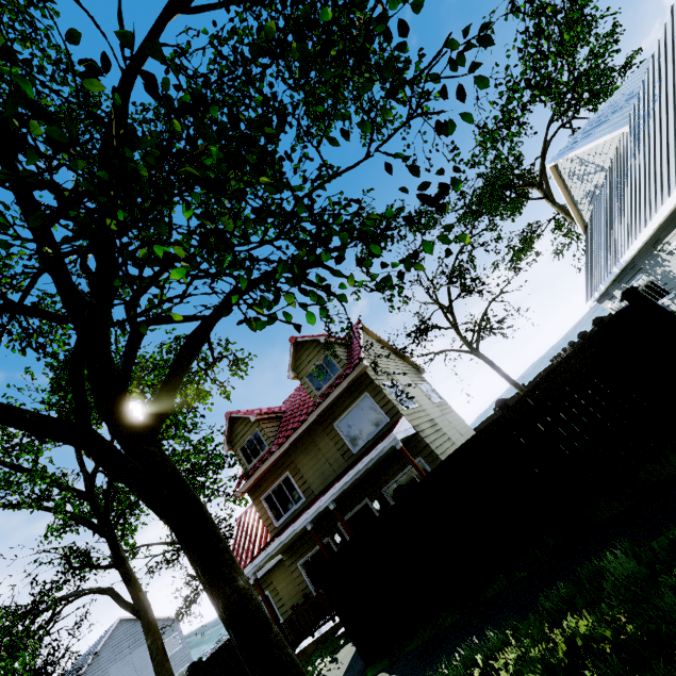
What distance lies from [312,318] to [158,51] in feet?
7.57

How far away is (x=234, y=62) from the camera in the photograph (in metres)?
6.83

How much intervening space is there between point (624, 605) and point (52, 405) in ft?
64.9

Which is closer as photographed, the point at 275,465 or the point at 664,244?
the point at 664,244

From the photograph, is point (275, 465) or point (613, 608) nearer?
point (613, 608)

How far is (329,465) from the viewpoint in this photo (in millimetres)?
13570

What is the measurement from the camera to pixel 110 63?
8.86ft

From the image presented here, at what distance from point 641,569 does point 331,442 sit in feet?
35.1

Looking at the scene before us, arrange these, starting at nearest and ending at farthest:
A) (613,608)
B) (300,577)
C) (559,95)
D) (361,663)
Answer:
(613,608)
(361,663)
(300,577)
(559,95)

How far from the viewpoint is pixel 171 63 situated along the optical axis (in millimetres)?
6796

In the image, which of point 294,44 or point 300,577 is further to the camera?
point 300,577

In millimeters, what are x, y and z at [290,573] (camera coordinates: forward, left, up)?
(14908, 2099, -10340)

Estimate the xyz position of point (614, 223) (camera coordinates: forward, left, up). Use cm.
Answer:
(1401, -1139, 471)

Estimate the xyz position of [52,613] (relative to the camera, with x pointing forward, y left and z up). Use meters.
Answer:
(16.17, 13.56, -13.13)

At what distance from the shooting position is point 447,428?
1516 cm

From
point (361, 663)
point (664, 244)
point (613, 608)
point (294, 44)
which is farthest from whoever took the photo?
point (664, 244)

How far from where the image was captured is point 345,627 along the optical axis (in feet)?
24.3

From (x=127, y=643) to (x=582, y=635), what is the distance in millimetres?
44829

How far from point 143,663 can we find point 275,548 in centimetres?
3455

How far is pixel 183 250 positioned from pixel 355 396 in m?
10.5

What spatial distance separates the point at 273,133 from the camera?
304cm

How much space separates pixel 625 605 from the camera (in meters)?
3.37

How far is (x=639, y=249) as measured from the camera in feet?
40.5
